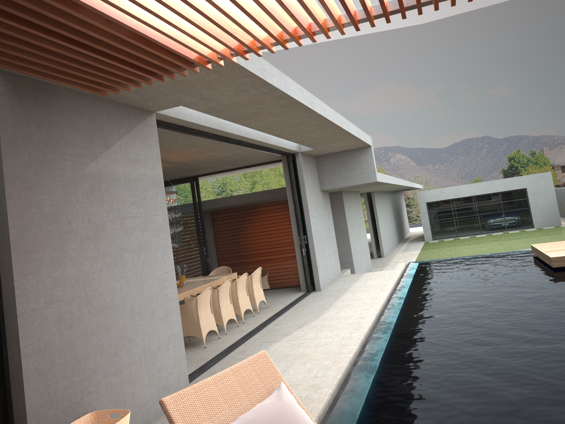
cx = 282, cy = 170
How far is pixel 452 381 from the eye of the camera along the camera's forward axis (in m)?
4.76

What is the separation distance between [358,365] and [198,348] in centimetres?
283

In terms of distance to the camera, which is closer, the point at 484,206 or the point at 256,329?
the point at 256,329

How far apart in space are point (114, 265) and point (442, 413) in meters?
3.22

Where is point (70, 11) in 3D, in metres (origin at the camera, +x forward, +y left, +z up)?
(2.64, 1.15, 0.86)

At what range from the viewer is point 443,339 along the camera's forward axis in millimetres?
6141

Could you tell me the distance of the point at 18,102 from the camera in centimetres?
392

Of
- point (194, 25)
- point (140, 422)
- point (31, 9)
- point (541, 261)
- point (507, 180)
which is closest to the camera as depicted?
point (31, 9)

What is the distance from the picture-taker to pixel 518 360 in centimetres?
504

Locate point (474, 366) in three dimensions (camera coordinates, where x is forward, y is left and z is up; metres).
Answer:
(5.07, -1.99, -2.03)

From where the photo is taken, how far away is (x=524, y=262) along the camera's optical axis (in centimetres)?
1105

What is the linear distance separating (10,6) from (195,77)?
2.26m

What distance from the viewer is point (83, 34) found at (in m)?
3.04

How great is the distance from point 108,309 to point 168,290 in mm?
1023

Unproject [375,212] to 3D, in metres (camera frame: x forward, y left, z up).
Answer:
(22.01, -4.20, -1.86)

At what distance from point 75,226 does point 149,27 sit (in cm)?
205

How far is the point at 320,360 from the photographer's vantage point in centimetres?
601

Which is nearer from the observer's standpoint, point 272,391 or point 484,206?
point 272,391

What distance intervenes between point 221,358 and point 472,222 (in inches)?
889

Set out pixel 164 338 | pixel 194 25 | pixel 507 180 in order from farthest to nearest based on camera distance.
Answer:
pixel 507 180
pixel 164 338
pixel 194 25

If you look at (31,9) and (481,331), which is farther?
(481,331)

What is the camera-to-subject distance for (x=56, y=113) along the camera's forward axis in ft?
14.1

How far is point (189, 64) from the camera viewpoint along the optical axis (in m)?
3.85
